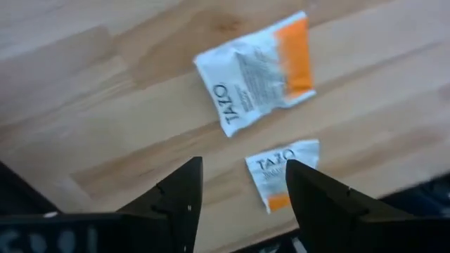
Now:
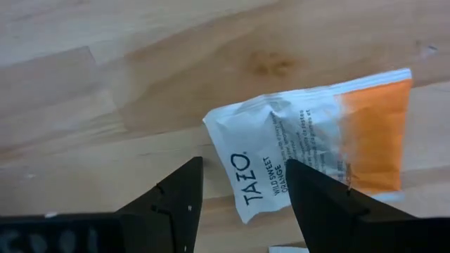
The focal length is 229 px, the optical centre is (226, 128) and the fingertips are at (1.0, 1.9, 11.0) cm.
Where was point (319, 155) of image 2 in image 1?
[268, 76]
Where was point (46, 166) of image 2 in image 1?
[76, 123]
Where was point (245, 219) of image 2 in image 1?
[228, 135]
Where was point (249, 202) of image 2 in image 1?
[229, 122]
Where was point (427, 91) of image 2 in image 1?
[317, 27]
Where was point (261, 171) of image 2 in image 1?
[235, 95]
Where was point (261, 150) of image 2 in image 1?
[232, 79]
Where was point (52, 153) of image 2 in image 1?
[81, 111]
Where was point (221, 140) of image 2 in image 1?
[206, 76]
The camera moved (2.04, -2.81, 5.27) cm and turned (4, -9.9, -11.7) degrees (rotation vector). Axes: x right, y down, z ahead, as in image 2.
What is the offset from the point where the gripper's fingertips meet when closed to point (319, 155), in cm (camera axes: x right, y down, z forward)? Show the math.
In image 1: (268, 76)
Lens distortion: small
With the camera's turn undone = (268, 76) rotated by (-4, 9.9, 11.7) degrees = (318, 104)
Parallax in y = 104 - 155 = -51 px
Pixels from centre = 104 - 128 = -24 px
Depth = (focal length * move down - pixels from centre * move ahead) / parallax = (229 * (-2.81) - (-24) * 5.27) / (-51) = (-643.49 - (-126.48)) / (-51) = -517.01 / (-51) = 10.1 cm
Right of the camera = (x - centre x) * depth / focal length = (319 - 226) * 10.1 / 229 = 4.1 cm
Down from the camera = (y - centre y) * depth / focal length = (155 - 128) * 10.1 / 229 = 1.2 cm
From the fingertips = (right, down, depth) - fingertips = (4.1, 1.2, 10.1) - (1.0, 1.9, 11.0) = (3.1, -0.7, -0.9) cm
Would closing now pinch that exact spot? maybe
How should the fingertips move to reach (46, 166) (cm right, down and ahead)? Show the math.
In image 1: (76, 123)
Lens distortion: small
With the camera's turn undone = (76, 123) rotated by (-4, 9.9, 11.7) degrees = (129, 115)
Parallax in x = 129 - 46 = 83 px
Pixels from centre = 129 - 226 = -97 px
Depth = (focal length * move right - pixels from centre * move ahead) / parallax = (229 * 2.04 - (-97) * 5.27) / 83 = (467.16 - (-511.19)) / 83 = 978.35 / 83 = 11.8 cm
Right of the camera ~ -9.5 cm
Down from the camera ~ 2.0 cm
From the fingertips = (right, down, depth) - fingertips = (-9.5, 2.0, 11.8) - (1.0, 1.9, 11.0) = (-10.5, 0.1, 0.8) cm
Would closing now pinch that exact spot? no
